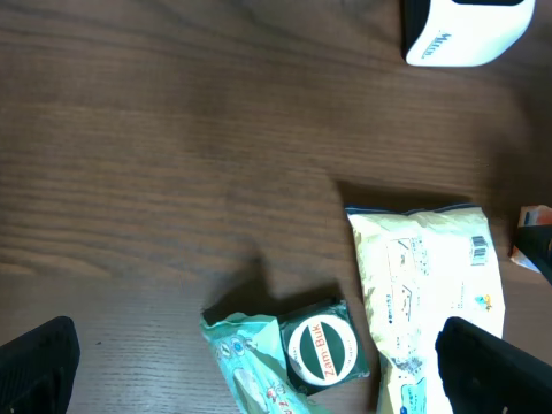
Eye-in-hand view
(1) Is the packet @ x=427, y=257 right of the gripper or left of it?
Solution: Right for the packet @ x=427, y=257.
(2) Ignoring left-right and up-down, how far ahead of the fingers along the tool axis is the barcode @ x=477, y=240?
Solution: 182 mm more.
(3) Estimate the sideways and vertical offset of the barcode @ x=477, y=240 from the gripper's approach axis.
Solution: The gripper should go 177 mm to the right and 81 mm down.
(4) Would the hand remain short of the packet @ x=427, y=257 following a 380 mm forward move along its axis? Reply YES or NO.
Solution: NO
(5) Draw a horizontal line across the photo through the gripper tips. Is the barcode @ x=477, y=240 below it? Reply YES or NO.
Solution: NO.
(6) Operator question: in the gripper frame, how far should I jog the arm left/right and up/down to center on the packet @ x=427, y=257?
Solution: The alignment correction needed for the packet @ x=427, y=257 in the gripper frame is 128 mm to the right and 82 mm down.
